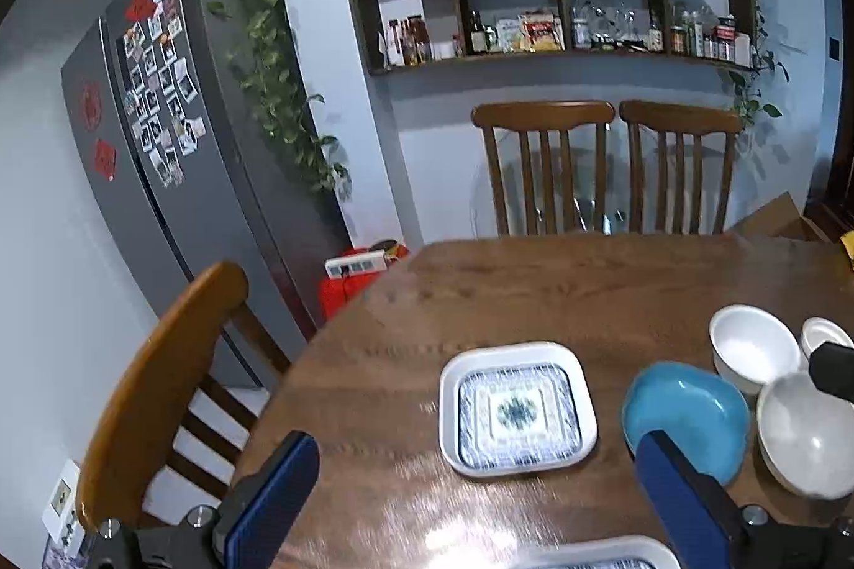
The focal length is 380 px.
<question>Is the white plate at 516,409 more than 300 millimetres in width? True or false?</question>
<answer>False</answer>
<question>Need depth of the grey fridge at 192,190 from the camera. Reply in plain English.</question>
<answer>Approximately 846 millimetres.</answer>
